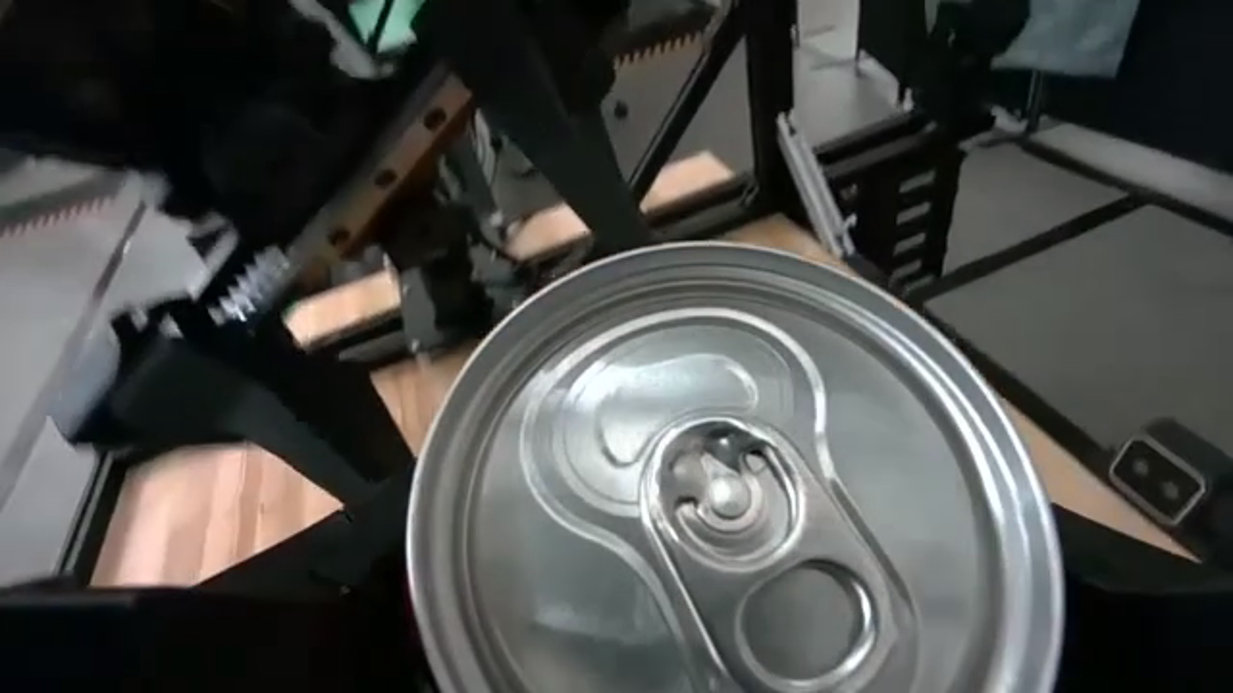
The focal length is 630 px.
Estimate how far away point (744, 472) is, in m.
0.068
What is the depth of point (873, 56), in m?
3.083
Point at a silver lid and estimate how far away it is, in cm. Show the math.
Position in the image: (729, 507)
Opposite edges: (420, 467), (1029, 467)
Apparent size = 1029 - 420 = 609 px
Physical size ≈ 6.5 cm
Depth = focal length * physical size / apparent size = 630 * 6.5 / 609 = 6.7 cm
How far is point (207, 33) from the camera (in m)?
0.136
